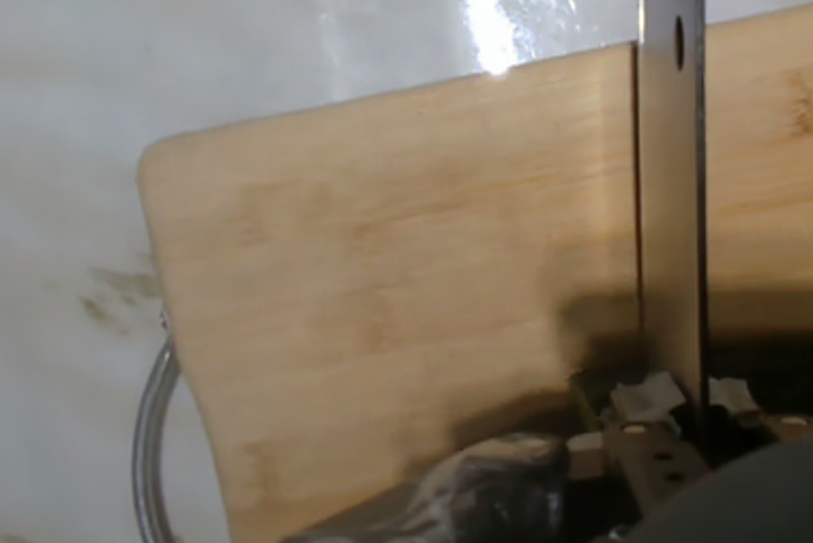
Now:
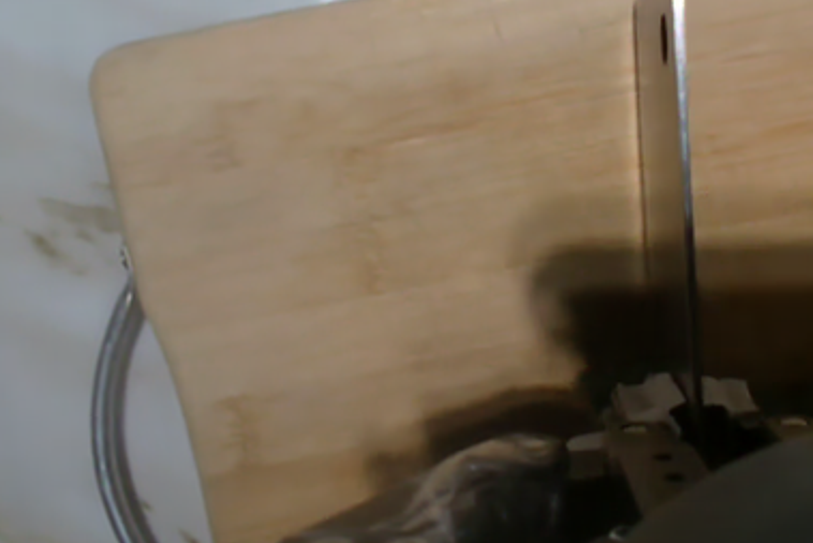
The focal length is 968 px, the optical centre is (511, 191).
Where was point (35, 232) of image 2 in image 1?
[85, 297]
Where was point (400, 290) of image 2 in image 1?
[401, 348]
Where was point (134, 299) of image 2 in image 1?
[171, 356]
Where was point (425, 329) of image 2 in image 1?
[423, 382]
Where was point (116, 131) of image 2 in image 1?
[160, 212]
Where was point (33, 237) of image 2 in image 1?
[83, 301]
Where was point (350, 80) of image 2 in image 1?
[359, 168]
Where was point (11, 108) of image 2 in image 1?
[68, 190]
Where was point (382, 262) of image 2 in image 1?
[386, 324]
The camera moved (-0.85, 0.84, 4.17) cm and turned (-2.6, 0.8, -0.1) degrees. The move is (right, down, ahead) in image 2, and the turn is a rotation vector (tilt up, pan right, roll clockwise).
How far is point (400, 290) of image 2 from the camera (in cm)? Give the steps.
In image 1: (401, 348)
Lens distortion: small
Corrected for the turn = (401, 348) rotated by (2.6, -0.8, 0.1) degrees = (388, 303)
Shift in y = 303 − 290 = 13 px
Pixels from centre = 303 − 191 = 112 px
Depth = (focal length × move down − pixels from centre × move ahead) ÷ shift = (968 × 0.84 − 112 × 4.17) ÷ 13 = (813.12 − 467.04) ÷ 13 = 346.08 ÷ 13 = 26.6 cm
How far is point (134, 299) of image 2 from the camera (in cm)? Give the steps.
In image 1: (171, 356)
Lens distortion: small
Corrected for the turn = (171, 356) rotated by (2.6, -0.8, 0.1) degrees = (158, 311)
Shift in x = 158 − 134 = 24 px
Pixels from centre = 158 − 511 = -353 px
Depth = (focal length × move right − pixels from centre × move ahead) ÷ shift = (968 × (-0.85) − (-353) × 4.17) ÷ 24 = (-822.8 − (-1472.01)) ÷ 24 = 649.21 ÷ 24 = 27.1 cm
